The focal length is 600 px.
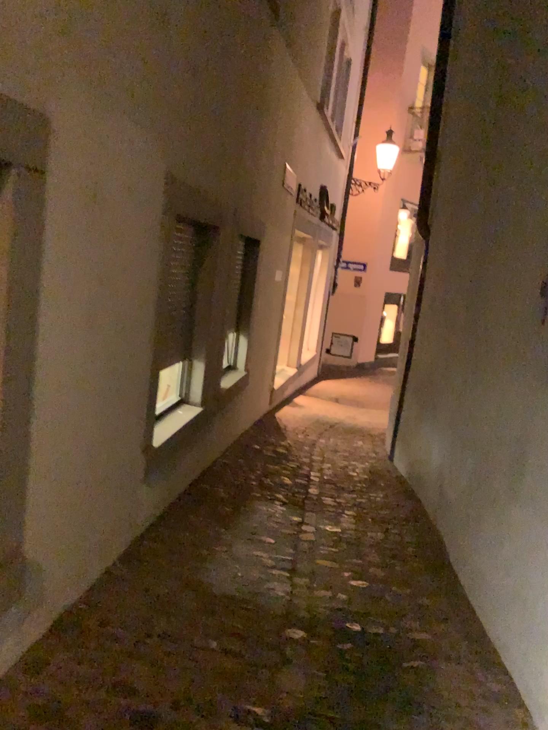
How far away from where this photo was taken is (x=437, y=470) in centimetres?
390

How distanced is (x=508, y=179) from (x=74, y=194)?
233 cm

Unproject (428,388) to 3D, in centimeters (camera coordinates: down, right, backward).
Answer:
(23, 117, -456)

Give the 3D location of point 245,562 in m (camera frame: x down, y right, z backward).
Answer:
(1.00, -0.13, -2.96)

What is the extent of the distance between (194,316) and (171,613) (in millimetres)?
1866

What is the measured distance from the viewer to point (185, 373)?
3.76 m

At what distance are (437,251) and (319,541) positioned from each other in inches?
92.6

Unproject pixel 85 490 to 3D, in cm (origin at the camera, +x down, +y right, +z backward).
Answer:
(52, -73, -235)

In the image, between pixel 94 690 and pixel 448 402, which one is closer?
pixel 94 690

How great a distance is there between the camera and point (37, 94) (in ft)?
5.37

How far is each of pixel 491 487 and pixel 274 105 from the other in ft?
11.5

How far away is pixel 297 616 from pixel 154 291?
1563 millimetres

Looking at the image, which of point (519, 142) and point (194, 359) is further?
point (194, 359)

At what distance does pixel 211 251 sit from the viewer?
3850 millimetres

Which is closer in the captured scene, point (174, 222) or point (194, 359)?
point (174, 222)

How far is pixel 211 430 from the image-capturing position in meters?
4.45

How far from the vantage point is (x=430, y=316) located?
15.3 ft

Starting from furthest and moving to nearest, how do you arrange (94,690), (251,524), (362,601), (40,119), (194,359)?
(194,359) → (251,524) → (362,601) → (94,690) → (40,119)

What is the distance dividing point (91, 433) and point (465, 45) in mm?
3677

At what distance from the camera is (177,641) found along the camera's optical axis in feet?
7.27

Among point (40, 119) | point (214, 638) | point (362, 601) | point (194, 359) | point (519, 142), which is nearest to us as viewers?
point (40, 119)

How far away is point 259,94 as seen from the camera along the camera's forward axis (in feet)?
14.4

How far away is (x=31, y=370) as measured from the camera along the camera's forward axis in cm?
175
